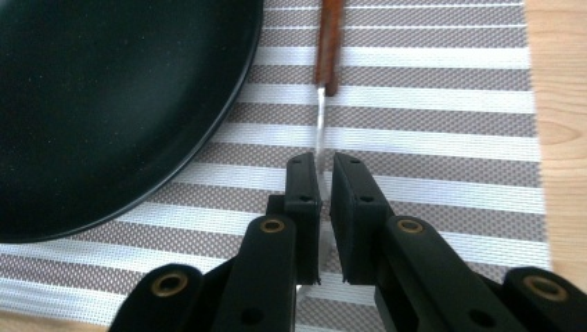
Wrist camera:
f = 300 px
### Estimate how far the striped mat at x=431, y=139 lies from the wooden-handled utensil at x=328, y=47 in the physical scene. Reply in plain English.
Measured point to point, the wooden-handled utensil at x=328, y=47 and the striped mat at x=431, y=139 are 6.7 cm apart.

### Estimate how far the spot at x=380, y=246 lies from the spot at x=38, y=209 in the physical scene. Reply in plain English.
Measured point to point, the spot at x=38, y=209 and the spot at x=380, y=246 are 15.5 cm apart.

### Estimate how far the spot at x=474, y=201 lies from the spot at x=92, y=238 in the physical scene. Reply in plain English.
Measured point to point, the spot at x=92, y=238 and the spot at x=474, y=201 are 18.6 cm apart.

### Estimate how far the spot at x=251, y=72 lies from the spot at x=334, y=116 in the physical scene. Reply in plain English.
Measured point to point, the spot at x=334, y=116 and the spot at x=251, y=72 are 5.2 cm apart.

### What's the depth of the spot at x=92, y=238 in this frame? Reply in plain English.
The distance from the camera to the spot at x=92, y=238 is 15.5 cm.

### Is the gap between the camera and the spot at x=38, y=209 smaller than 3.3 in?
no

